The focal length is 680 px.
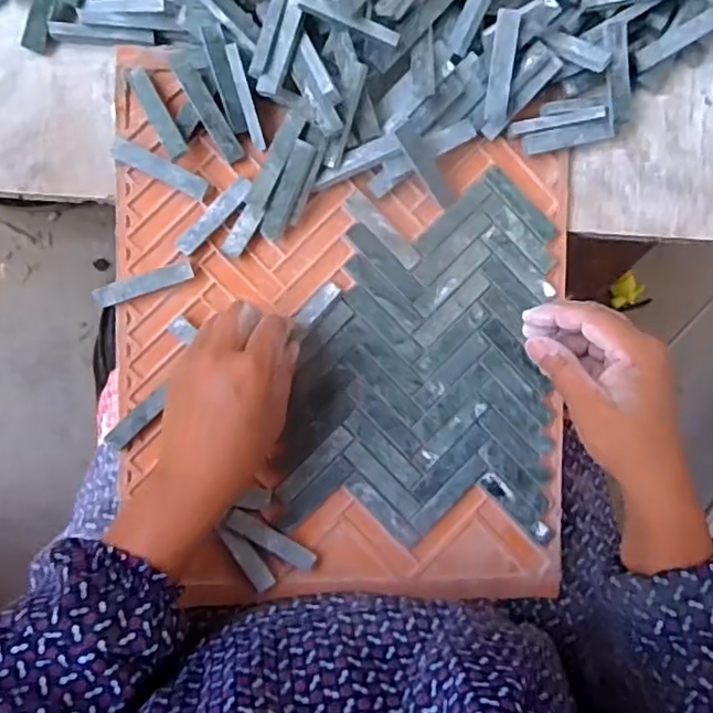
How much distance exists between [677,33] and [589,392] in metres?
0.255

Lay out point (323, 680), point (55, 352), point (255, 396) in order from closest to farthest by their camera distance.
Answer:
point (323, 680)
point (255, 396)
point (55, 352)

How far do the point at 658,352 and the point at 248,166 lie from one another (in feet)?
0.923

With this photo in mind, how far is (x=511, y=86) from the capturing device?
1.442 ft

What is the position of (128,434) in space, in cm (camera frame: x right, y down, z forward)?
(-15.1, 5.2, 44.6)

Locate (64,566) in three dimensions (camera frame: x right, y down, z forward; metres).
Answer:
(-0.156, 0.112, 0.357)

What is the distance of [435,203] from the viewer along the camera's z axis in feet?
1.513

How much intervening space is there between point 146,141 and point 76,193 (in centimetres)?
5.9

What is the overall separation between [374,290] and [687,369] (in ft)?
2.343

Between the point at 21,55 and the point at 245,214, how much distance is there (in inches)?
6.94

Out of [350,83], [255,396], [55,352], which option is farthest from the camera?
[55,352]

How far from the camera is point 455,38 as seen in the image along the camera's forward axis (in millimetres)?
441

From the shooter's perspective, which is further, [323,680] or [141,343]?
[141,343]

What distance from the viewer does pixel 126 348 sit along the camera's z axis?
45.2cm

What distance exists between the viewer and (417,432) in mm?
462

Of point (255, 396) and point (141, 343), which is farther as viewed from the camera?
point (141, 343)

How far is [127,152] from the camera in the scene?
44.7 centimetres

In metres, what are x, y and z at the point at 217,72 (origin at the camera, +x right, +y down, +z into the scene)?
(-0.087, -0.179, 0.432)

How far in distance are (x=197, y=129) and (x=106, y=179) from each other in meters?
0.068

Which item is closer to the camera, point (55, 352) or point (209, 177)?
point (209, 177)

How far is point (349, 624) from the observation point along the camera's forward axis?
0.383 metres

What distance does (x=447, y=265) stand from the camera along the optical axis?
0.462 m

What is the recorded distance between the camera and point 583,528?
51.8 centimetres
